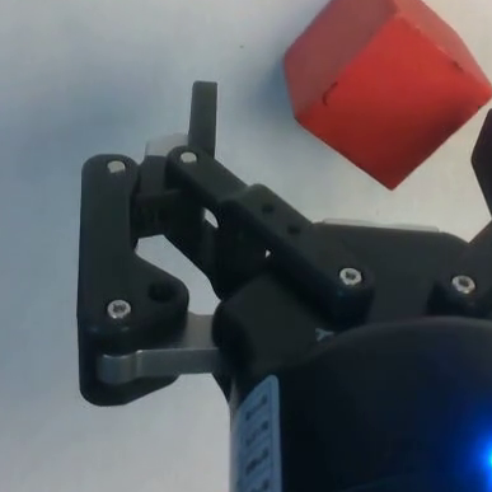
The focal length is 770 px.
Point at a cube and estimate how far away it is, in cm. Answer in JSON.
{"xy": [384, 69], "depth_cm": 24.8}
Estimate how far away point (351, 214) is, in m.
0.347
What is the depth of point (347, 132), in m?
0.262
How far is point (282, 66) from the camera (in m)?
0.302
